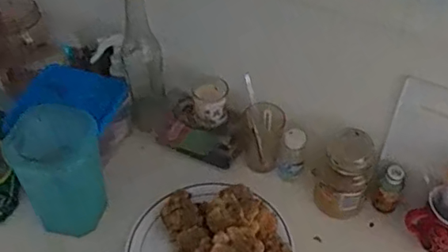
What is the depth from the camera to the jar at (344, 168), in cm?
75.0
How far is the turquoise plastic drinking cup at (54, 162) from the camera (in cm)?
70.1
